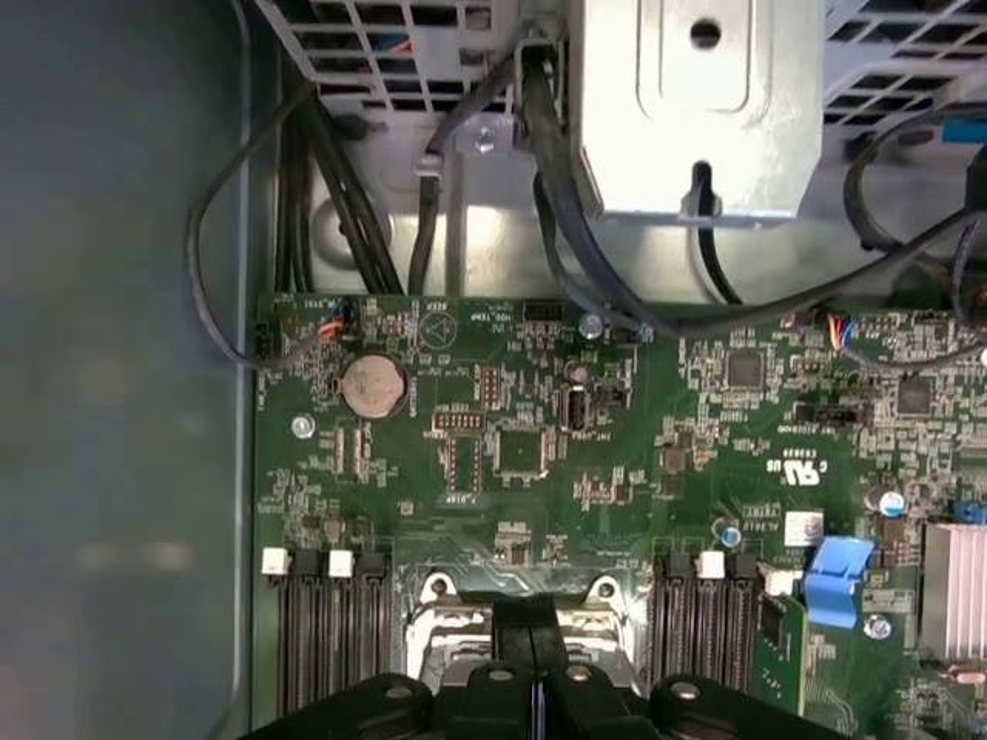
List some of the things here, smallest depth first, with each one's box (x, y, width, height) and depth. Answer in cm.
1. black cable: [694, 163, 49, 142]; 12.3 cm
2. black cable: [521, 65, 454, 273]; 13.1 cm
3. black cable: [532, 174, 110, 156]; 14.8 cm
4. black cable: [409, 54, 106, 240]; 17.1 cm
5. black cable: [844, 105, 143, 146]; 18.9 cm
6. silver heat sink: [921, 524, 66, 137]; 19.8 cm
7. blue plastic tab: [952, 501, 35, 25]; 19.9 cm
8. black memory slot: [723, 578, 33, 114]; 19.9 cm
9. black memory slot: [663, 553, 33, 122]; 20.1 cm
10. blue plastic tab: [803, 536, 71, 93]; 20.1 cm
11. black memory slot: [691, 580, 35, 103]; 20.1 cm
12. black memory slot: [276, 581, 14, 136]; 20.1 cm
13. black memory slot: [646, 560, 20, 124]; 20.2 cm
14. green circuit board: [253, 296, 734, 441]; 20.3 cm
15. black cable: [316, 105, 88, 189]; 20.9 cm
16. black cable: [299, 96, 87, 198]; 21.0 cm

